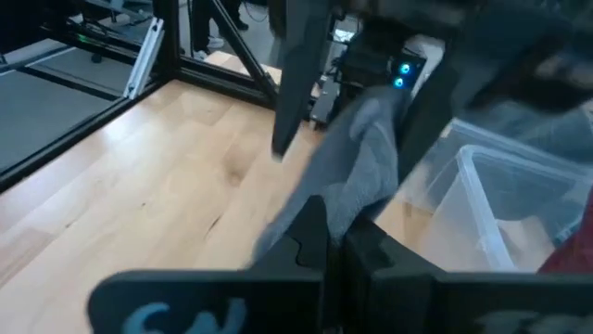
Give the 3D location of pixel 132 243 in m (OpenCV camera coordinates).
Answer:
(-0.176, 0.083, 0.322)

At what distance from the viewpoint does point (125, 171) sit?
0.399 metres

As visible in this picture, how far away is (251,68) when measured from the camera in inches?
22.47

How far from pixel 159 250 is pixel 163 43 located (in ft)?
1.435

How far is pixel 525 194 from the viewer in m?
0.370

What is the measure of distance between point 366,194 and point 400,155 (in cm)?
3.0

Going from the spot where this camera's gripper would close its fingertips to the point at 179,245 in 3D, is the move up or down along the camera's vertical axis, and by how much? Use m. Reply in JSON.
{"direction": "down", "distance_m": 0.069}

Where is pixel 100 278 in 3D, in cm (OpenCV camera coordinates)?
(-18.9, 10.8, 28.8)

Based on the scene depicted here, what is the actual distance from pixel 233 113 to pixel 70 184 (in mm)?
276

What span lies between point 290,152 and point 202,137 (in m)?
0.144

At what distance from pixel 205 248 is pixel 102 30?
61.9 centimetres

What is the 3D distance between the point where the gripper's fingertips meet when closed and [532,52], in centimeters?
11.4

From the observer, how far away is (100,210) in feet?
1.132

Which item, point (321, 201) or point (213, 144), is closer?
point (321, 201)

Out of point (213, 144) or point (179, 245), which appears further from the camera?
point (213, 144)

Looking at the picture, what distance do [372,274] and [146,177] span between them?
15.72 inches

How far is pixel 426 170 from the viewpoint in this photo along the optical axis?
42.5 cm

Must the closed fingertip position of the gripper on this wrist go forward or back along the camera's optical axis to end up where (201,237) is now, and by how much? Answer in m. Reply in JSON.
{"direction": "forward", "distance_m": 0.236}

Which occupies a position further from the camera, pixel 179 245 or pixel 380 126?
pixel 179 245

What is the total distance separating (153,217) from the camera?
1.159 ft

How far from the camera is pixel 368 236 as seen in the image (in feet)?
0.250

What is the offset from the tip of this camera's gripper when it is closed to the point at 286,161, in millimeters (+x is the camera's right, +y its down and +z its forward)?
(-26, -25, 373)

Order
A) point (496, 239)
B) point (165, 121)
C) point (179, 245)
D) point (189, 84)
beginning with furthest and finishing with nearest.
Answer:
point (189, 84)
point (165, 121)
point (179, 245)
point (496, 239)

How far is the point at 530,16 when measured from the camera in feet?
0.369

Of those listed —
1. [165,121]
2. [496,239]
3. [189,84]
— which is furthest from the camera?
[189,84]

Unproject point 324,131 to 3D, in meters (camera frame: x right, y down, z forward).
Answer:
(0.054, -0.066, 0.572)

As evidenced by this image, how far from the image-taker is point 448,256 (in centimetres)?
30.0
